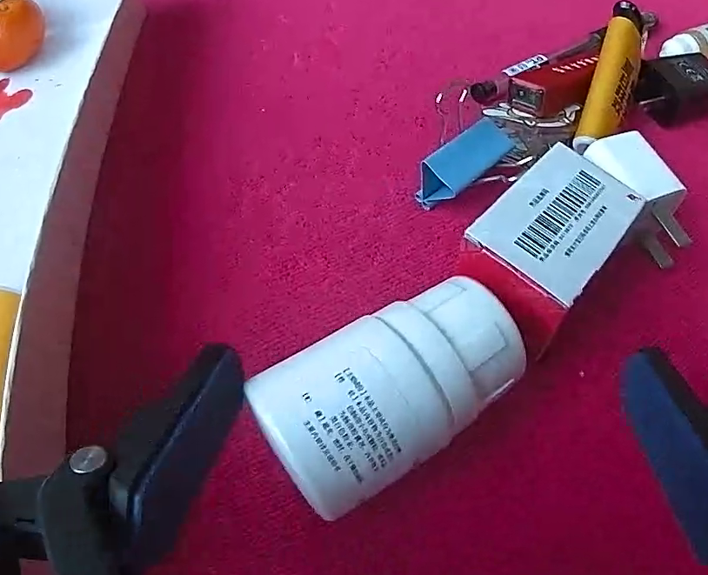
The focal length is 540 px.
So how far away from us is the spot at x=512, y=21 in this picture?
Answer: I'd estimate 9.3 inches.
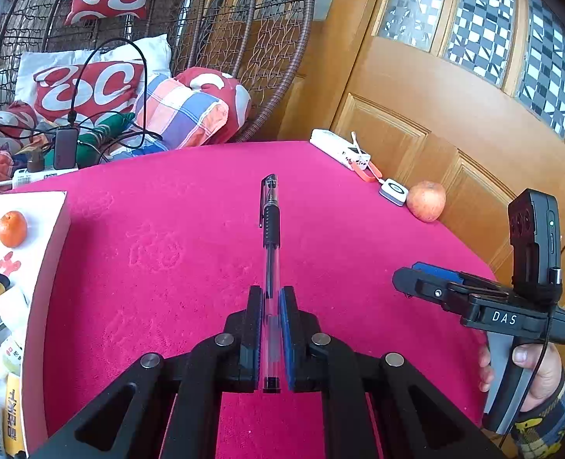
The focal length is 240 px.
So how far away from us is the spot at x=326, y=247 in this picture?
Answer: I'd estimate 11.1 inches.
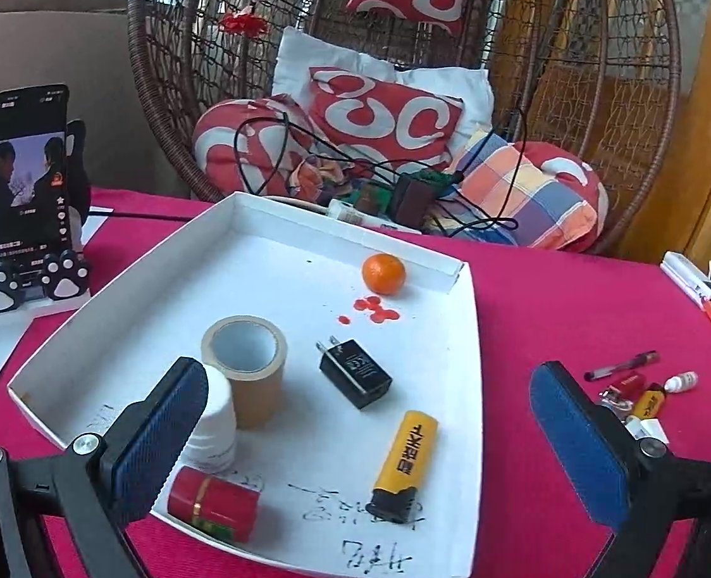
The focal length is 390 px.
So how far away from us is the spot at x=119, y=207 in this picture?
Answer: I'd estimate 14.9 inches.
